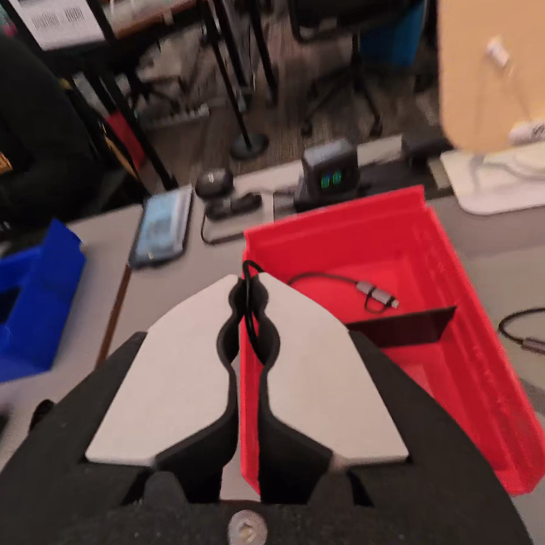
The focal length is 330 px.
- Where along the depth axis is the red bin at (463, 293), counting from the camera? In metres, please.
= 0.306
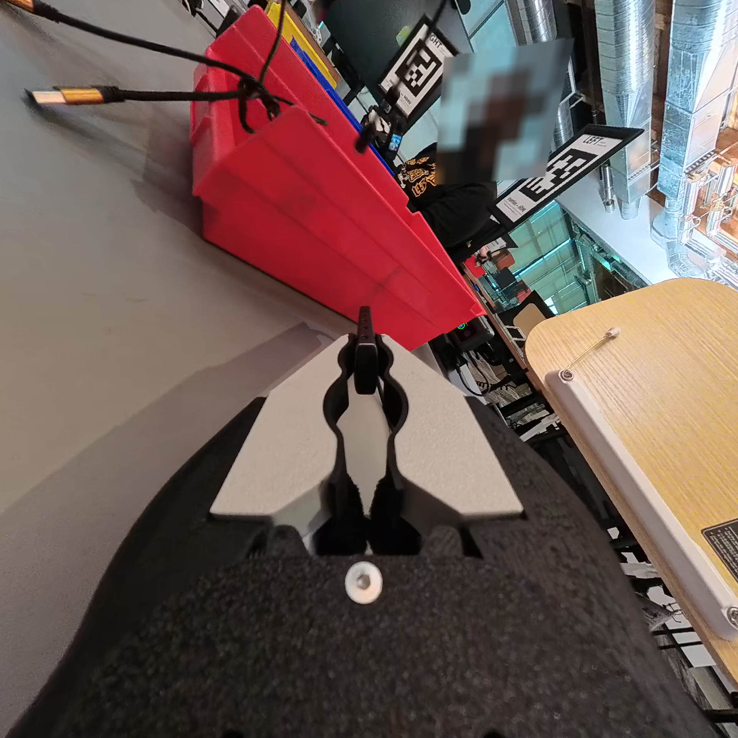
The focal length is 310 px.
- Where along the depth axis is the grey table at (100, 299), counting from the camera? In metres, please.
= 0.132
